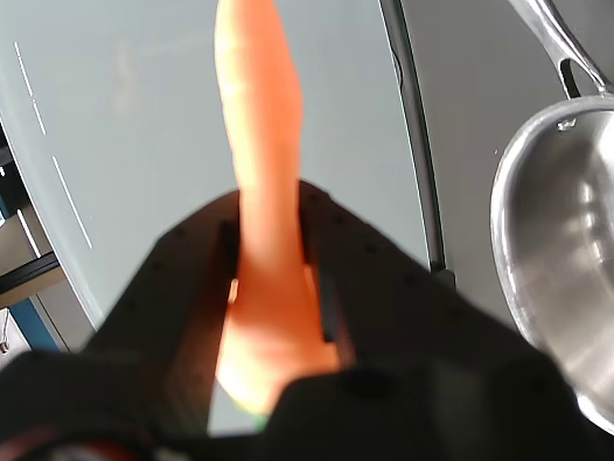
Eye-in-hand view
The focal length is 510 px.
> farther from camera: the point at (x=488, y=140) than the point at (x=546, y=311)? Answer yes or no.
Yes
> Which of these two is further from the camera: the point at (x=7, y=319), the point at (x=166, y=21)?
The point at (x=7, y=319) is farther.
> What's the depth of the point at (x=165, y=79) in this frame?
Close to 399 mm.
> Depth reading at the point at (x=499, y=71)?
Around 377 mm.
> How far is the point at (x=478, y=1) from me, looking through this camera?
Approximately 360 mm.
